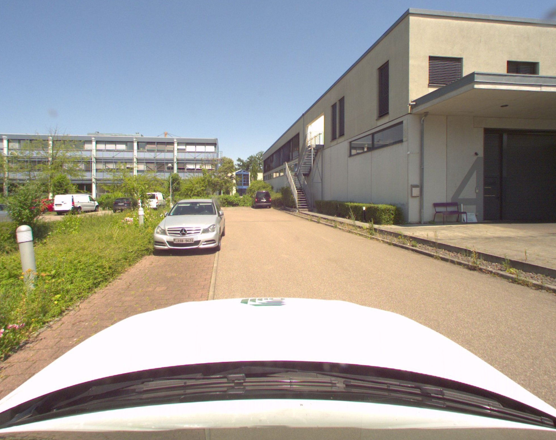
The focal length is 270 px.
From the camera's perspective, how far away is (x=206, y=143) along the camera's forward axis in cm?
4130

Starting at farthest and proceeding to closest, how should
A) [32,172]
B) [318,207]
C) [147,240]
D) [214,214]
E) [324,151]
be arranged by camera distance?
[32,172]
[324,151]
[318,207]
[214,214]
[147,240]

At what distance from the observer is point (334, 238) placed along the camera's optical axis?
9981 millimetres

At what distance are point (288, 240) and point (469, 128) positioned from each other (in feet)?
32.6

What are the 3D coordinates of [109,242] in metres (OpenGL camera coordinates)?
(-4.02, -0.52, -6.30)

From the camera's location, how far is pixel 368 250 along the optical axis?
797 centimetres

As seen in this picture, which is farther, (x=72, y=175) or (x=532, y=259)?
(x=72, y=175)

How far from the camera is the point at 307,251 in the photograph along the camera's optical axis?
24.9ft

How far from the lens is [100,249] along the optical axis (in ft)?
17.4

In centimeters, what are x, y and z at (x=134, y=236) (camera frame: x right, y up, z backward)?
(-399, -44, -738)

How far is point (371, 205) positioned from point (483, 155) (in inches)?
210

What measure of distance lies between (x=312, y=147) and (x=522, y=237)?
14967mm

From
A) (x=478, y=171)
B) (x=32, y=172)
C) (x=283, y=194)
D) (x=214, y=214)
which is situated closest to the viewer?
(x=214, y=214)

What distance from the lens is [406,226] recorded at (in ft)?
37.9

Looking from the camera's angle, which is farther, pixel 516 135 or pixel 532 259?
pixel 516 135

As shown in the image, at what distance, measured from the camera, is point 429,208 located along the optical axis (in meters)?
12.4

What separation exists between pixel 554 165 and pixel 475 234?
8.71 metres

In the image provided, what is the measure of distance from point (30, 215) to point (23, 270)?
35.6 feet

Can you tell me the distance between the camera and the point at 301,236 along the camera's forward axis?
10.3m

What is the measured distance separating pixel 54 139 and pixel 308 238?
131ft

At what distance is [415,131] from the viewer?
12.0 metres

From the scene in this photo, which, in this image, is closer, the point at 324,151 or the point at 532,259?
the point at 532,259

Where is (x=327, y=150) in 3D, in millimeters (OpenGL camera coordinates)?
(3795, 5394, -21228)
